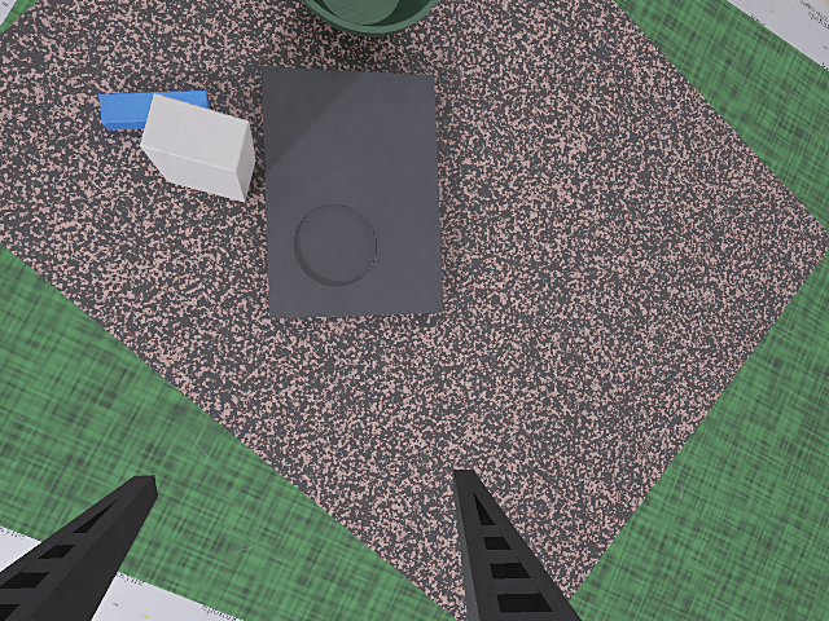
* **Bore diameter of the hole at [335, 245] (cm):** 5.4
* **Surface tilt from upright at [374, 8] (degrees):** 90
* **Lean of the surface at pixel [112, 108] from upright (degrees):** 90
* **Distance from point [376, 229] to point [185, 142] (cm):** 13.0
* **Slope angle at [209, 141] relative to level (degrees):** 0
